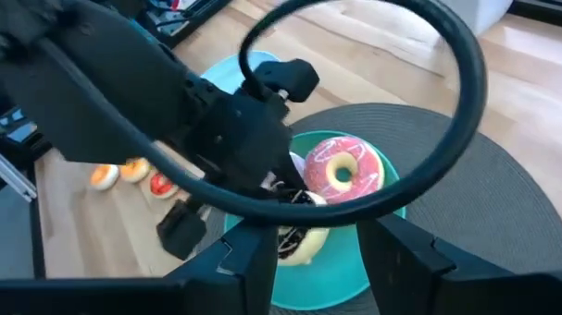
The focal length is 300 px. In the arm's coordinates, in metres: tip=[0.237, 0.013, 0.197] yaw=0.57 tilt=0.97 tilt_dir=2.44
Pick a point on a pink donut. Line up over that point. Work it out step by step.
Pink donut: at (343, 152)
Spot straight below the gripper: (399, 297)
Gap right in the image: about -0.028 m
Gap up in the image: about 0.136 m
Image right, in the arm's axes = (cos(yaw), sin(yaw)) = (cos(0.57), sin(0.57)) = (0.842, 0.540)
Image up, in the arm's axes = (-sin(yaw), cos(yaw)) = (-0.540, 0.842)
Move = gap right * image right + gap up * image up = -0.028 * (0.842, 0.540) + 0.136 * (-0.540, 0.842) = (-0.097, 0.099) m
Target = tip + move = (0.237, 0.013) + (-0.097, 0.099) = (0.140, 0.112) m
Distance to move = sqrt((-0.097)^2 + 0.099^2) = 0.139 m
Lined up before the move (within 0.02 m)? 0.139 >= 0.02, so no
